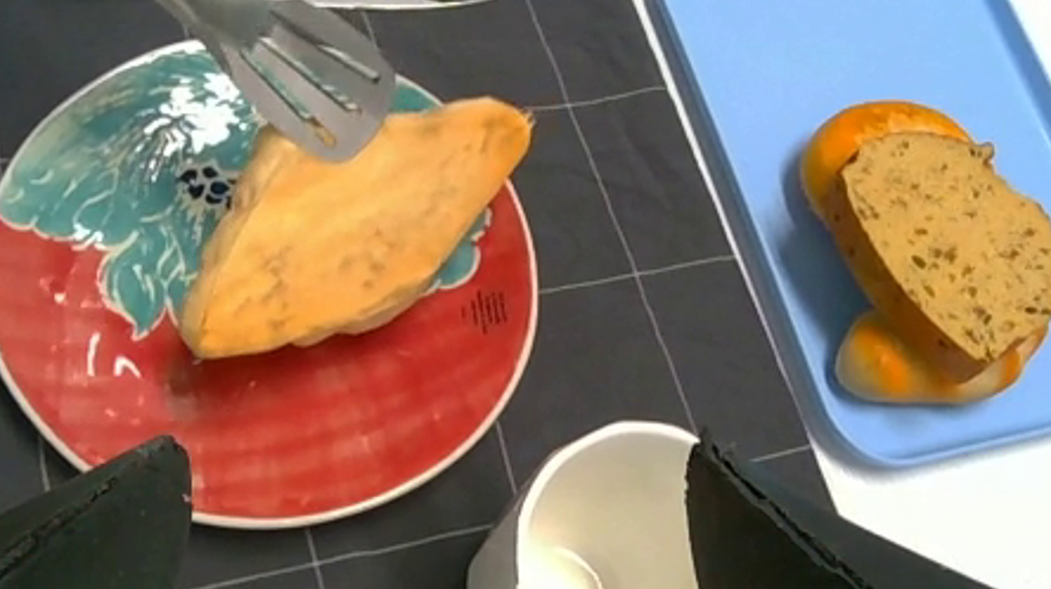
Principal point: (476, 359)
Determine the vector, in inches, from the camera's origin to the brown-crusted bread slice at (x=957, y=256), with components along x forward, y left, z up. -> (15.8, -8.3, 1.8)
